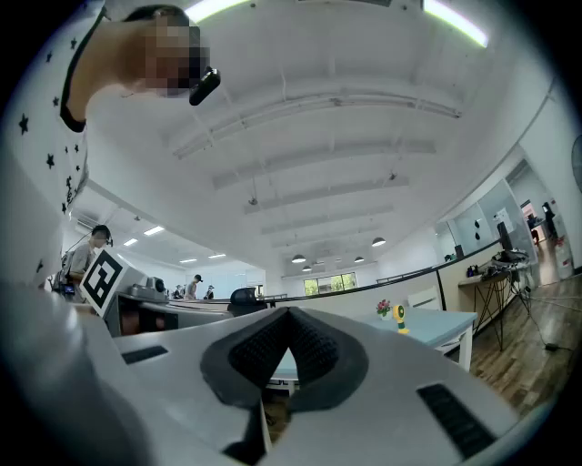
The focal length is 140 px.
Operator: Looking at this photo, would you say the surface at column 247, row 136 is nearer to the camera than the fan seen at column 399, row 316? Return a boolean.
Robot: False
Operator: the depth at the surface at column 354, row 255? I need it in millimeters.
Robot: Approx. 6538 millimeters.
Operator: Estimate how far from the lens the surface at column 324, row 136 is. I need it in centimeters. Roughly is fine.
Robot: Approx. 222 centimeters.
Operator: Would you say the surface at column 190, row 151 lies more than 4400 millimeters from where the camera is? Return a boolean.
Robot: False
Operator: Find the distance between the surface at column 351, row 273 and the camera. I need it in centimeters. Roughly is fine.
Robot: Approx. 622 centimeters.
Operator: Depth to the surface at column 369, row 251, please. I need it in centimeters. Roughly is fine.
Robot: Approx. 633 centimeters.
